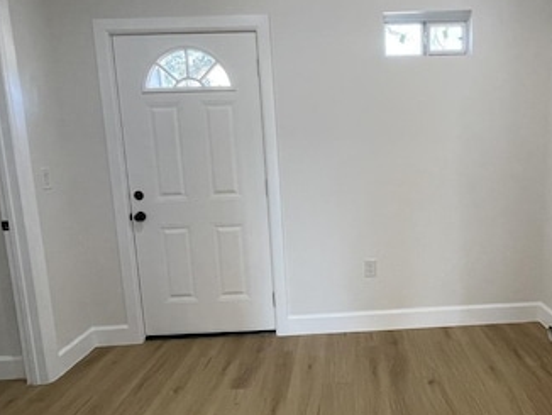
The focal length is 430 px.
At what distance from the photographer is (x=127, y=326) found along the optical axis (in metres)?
3.10

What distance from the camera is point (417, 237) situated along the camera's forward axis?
8.80ft

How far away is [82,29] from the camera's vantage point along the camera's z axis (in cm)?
284

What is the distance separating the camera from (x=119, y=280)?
10.1 feet

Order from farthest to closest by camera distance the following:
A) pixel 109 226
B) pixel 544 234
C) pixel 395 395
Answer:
1. pixel 109 226
2. pixel 544 234
3. pixel 395 395

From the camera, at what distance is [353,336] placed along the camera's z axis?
2787 mm

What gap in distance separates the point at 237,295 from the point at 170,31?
1690 mm

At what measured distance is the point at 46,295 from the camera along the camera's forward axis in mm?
2742

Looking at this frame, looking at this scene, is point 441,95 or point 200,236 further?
point 200,236

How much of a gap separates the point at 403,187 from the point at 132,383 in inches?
74.7

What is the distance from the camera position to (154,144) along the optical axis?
2.91 m

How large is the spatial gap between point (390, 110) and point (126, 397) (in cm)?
214

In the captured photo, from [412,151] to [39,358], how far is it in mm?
2409

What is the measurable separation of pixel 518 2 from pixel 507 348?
210 cm

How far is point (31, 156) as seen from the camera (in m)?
2.67

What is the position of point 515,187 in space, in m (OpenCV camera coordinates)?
(1.55, -0.13, 2.50)

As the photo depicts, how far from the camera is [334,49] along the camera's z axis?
258 cm

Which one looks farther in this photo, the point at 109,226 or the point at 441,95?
the point at 109,226

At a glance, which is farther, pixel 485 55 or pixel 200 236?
pixel 200 236

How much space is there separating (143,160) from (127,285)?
808 millimetres

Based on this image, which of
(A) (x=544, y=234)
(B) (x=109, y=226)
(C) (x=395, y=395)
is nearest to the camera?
(C) (x=395, y=395)

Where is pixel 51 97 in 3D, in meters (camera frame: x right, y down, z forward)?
(-1.24, -0.65, 2.86)

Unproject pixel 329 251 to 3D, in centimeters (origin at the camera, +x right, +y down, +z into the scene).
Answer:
(37, 28, 280)
